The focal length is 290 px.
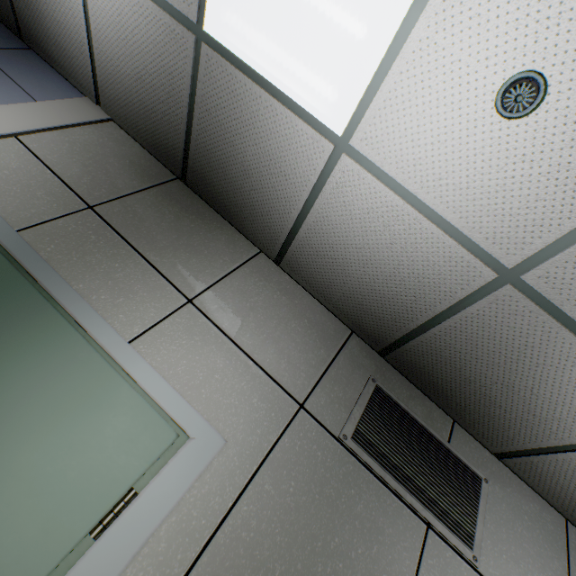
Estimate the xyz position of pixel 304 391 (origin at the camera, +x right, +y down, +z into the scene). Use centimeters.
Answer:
(10, 62, 172)

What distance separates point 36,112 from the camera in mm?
2117

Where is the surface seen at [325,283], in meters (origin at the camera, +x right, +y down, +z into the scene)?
(0.26, -0.03, 2.00)

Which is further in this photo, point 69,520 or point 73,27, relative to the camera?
point 73,27

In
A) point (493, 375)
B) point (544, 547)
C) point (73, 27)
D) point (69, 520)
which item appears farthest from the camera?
point (73, 27)

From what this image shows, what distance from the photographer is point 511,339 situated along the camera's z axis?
1467 mm

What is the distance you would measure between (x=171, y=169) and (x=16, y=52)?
5.68 feet

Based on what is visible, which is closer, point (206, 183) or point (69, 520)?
point (69, 520)

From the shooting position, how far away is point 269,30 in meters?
1.34

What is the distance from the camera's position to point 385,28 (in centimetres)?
111

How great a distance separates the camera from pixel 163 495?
121 centimetres

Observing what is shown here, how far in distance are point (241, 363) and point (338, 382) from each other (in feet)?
2.10

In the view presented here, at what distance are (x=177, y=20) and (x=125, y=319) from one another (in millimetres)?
1681

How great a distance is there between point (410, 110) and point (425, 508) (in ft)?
6.61

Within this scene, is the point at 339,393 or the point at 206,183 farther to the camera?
the point at 206,183

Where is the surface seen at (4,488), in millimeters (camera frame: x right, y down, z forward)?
(-1051, 744, 1069)

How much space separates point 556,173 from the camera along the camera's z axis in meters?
1.05

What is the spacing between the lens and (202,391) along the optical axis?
4.96ft

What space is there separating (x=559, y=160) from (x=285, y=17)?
1257 mm

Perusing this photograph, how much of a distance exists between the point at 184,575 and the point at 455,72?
217cm

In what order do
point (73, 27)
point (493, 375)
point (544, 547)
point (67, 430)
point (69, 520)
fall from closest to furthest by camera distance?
point (69, 520)
point (67, 430)
point (493, 375)
point (544, 547)
point (73, 27)

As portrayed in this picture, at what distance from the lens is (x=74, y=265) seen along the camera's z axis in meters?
1.63

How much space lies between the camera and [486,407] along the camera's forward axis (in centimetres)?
178
